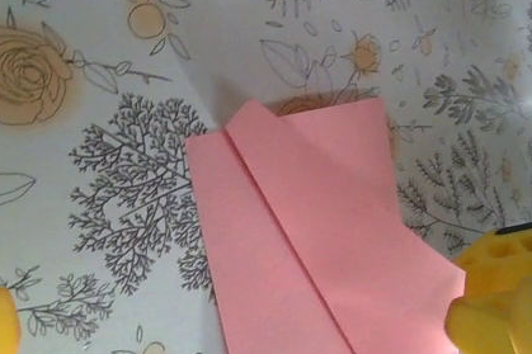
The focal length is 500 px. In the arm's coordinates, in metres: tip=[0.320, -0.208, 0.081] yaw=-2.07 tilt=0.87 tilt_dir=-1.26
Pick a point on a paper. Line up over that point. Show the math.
Paper: at (301, 227)
Where the gripper would land: (120, 269)
Error right in the image ≈ 0.069 m
Error up in the image ≈ 0.009 m
Image right, in the arm's axes = (cos(yaw), sin(yaw)) = (cos(-2.07), sin(-2.07)) = (-0.479, -0.878)
Image up, in the arm's axes = (-sin(yaw), cos(yaw)) = (0.878, -0.479)
Move = error right · image right + error up · image up = 0.069 · (-0.479, -0.878) + 0.009 · (0.878, -0.479) = (-0.025, -0.065) m
New position = tip + move = (0.320, -0.208) + (-0.025, -0.065) = (0.295, -0.273) m
Distance to move = √((-0.025)² + (-0.065)²) = 0.070 m
Lined up before the move (within 0.02 m)? 0.070 ≥ 0.02, so no
